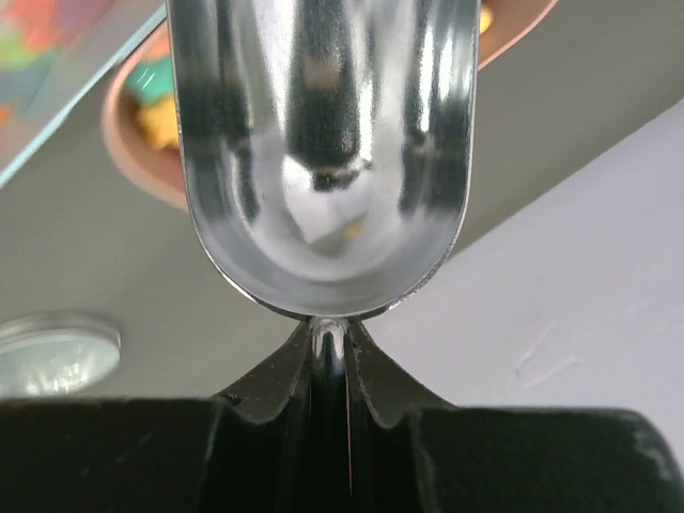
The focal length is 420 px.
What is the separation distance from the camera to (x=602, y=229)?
40.9cm

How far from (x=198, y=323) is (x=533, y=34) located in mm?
306

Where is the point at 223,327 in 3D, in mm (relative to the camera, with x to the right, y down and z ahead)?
(-102, 58, 360)

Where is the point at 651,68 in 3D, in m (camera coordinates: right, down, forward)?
(0.227, -0.140, 0.304)

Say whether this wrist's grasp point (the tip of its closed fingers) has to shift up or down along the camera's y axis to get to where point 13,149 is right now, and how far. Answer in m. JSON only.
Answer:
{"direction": "up", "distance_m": 0.057}

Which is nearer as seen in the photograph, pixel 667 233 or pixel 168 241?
pixel 168 241

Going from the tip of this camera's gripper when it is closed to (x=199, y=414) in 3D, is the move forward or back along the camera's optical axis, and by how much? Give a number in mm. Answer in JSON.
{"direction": "back", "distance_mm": 116}

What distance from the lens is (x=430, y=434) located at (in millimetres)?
32

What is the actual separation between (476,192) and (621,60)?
0.130 metres

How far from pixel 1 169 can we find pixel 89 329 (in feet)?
0.567

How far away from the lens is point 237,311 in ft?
1.140

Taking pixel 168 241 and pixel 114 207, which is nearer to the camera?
pixel 114 207

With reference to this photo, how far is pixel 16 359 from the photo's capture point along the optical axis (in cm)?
26.9

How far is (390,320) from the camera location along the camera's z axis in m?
0.501

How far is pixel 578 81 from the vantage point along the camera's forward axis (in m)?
0.282

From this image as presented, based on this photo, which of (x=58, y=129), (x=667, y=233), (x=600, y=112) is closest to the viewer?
(x=58, y=129)

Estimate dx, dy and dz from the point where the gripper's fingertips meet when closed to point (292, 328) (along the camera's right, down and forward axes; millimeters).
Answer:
(-45, 47, 265)

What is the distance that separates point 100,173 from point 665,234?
45.1cm

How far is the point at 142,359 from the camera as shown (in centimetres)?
35.0

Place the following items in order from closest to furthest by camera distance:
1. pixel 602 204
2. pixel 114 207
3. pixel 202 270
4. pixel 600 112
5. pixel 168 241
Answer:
pixel 114 207 → pixel 168 241 → pixel 202 270 → pixel 600 112 → pixel 602 204

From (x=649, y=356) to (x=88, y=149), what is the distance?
444 mm

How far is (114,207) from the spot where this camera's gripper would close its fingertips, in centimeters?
14.1

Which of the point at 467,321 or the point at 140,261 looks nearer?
the point at 140,261

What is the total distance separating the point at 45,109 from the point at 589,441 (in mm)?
165

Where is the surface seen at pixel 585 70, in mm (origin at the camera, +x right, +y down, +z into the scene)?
(162, -127, 276)

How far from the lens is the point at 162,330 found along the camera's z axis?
327mm

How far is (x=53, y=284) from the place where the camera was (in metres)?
0.243
